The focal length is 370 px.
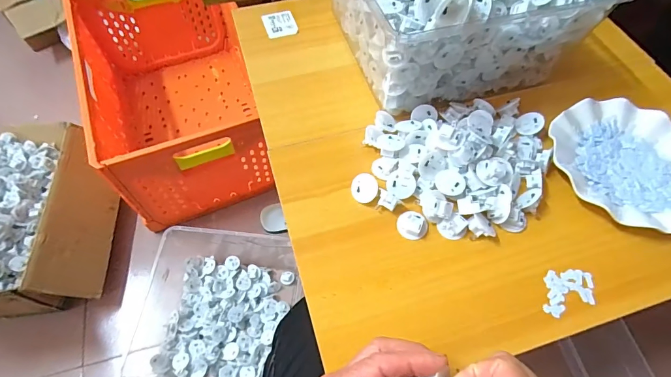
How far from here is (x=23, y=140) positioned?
860mm

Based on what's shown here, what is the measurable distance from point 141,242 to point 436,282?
799 millimetres

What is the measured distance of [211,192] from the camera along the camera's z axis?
898 millimetres

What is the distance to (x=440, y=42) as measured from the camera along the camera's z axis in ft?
1.27

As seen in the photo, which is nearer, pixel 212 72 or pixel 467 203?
pixel 467 203

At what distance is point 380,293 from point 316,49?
390 millimetres

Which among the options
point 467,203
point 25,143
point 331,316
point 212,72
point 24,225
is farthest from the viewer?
point 212,72

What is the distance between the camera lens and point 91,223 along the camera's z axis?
833 millimetres

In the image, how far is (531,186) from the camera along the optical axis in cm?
43.1

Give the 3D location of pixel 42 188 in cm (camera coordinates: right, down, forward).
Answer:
(-65.9, -0.1, 81.2)

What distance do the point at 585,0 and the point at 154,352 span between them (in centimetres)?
91.3

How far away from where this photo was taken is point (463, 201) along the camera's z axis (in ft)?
1.33

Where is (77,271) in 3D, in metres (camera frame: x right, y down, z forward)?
(-0.568, 0.183, 0.794)

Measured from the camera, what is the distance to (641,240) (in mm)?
416

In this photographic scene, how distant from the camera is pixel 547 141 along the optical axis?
0.46 meters

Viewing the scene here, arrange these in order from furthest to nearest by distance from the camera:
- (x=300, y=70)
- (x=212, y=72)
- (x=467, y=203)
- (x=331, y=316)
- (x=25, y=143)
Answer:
1. (x=212, y=72)
2. (x=25, y=143)
3. (x=300, y=70)
4. (x=467, y=203)
5. (x=331, y=316)

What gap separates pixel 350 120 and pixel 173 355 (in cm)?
60.6

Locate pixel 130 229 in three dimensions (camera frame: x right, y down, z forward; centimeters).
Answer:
(-51.3, 10.4, 90.8)

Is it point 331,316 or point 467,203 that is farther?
point 467,203

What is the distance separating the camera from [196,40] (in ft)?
3.94

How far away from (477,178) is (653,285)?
0.21 meters

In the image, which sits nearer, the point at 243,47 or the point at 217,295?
the point at 243,47

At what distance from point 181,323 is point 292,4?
2.207ft
